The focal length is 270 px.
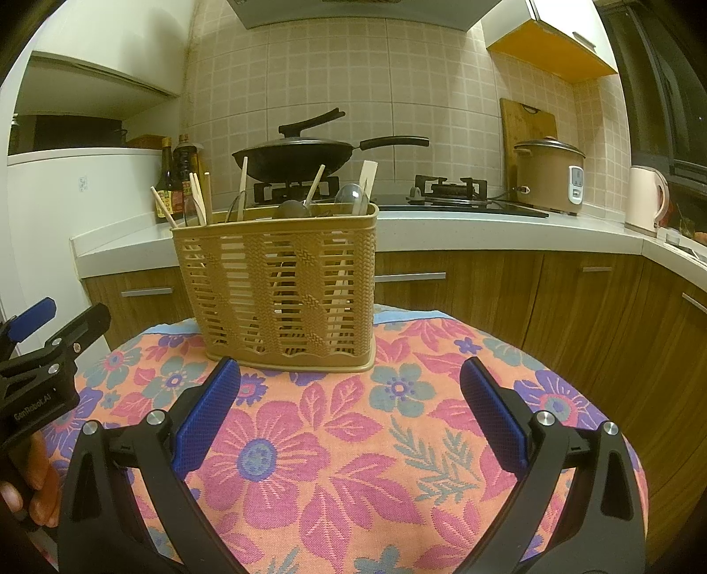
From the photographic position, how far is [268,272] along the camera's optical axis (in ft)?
0.69

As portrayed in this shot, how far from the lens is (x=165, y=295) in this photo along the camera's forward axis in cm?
42.2

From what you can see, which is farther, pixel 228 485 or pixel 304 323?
pixel 304 323

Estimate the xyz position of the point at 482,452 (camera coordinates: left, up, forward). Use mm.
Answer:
(-95, -120, 154)

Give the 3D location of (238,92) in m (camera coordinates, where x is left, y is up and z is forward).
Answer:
(0.418, 0.719, 0.745)

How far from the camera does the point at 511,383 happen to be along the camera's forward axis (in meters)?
0.21

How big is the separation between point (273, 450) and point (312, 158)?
0.56m

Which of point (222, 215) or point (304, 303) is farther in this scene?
point (222, 215)

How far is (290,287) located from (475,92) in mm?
1094

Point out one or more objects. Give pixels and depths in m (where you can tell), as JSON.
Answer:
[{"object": "small cloth-covered table", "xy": [575, 398]}, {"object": "chopsticks", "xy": [200, 201], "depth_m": 0.245}]

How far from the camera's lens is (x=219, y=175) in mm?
865

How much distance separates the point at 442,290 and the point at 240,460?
0.39 m

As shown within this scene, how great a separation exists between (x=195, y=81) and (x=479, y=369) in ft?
4.03

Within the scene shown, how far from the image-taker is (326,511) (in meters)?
0.12

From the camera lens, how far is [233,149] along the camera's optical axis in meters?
0.83

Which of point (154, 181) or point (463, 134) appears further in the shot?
point (463, 134)

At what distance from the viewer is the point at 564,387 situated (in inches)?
7.66

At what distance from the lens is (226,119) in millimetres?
783
